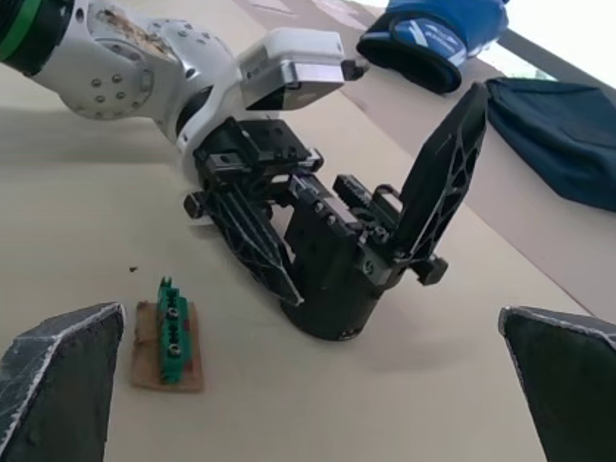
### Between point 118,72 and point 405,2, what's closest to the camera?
point 118,72

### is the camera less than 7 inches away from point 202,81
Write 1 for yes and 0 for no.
0

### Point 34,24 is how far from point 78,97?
~1.9 inches

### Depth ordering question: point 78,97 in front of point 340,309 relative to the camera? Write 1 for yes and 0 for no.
0

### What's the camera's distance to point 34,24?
~11.6 inches

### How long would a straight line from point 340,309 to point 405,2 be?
~24.7 inches

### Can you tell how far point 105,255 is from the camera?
~11.5 inches

